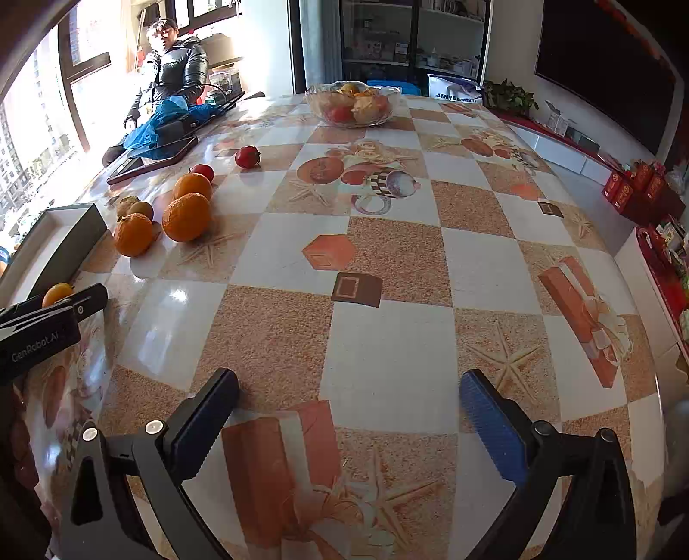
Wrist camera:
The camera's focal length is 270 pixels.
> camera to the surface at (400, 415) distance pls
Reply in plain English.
Approximately 103 millimeters.
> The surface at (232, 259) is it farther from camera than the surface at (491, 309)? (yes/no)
yes
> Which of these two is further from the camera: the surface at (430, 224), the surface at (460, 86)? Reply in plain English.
The surface at (460, 86), by depth.
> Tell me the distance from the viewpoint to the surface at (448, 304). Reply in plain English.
About 135 millimeters from the camera.
